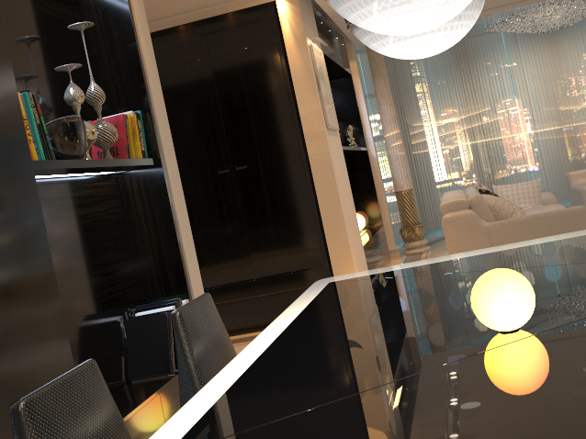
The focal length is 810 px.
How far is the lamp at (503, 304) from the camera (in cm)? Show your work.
Edges: (470, 300), (535, 300)
Actual span ≈ 13.0 cm
Span in the image = 535 − 470 = 65 px
Distance = focal length × actual span ÷ span in the image = 810 × 13.0 ÷ 65 = 162.0 cm
